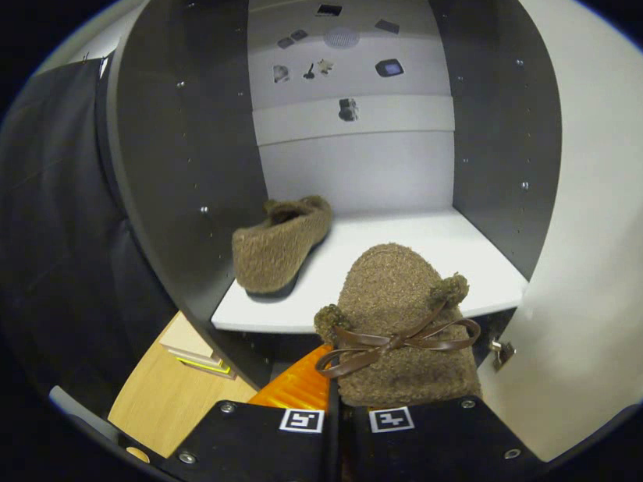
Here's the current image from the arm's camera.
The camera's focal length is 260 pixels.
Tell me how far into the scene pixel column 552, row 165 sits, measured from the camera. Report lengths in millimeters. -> Its depth is about 148mm.
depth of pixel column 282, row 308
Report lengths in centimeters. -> The depth is 24.0cm.
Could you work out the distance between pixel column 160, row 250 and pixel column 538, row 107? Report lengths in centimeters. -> Close to 36.9cm.
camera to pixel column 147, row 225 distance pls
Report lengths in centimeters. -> About 16.9cm.
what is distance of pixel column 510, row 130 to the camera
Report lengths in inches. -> That's 7.9in.
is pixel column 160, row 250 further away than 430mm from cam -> No.
